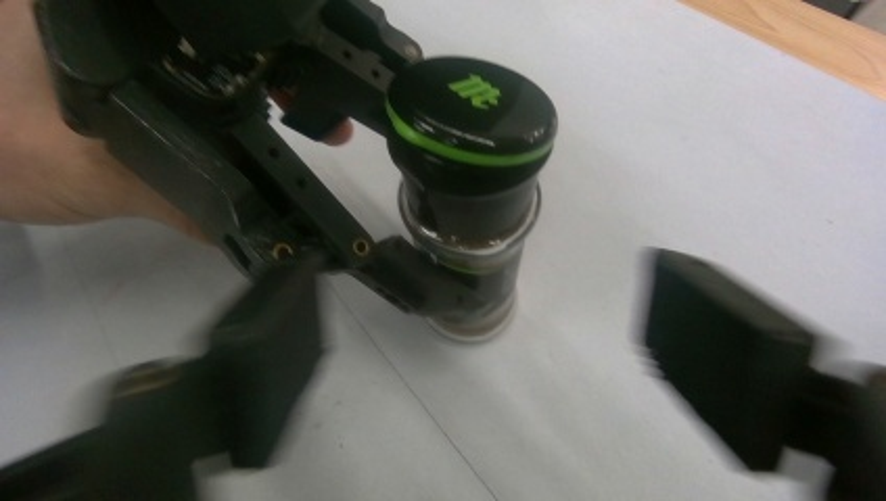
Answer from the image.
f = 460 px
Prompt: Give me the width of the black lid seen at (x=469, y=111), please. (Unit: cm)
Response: In reality, the black lid seen at (x=469, y=111) is 3.9 centimeters wide.

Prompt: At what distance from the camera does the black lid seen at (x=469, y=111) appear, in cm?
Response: Along the camera's viewing axis, the black lid seen at (x=469, y=111) is 10.3 centimeters out.

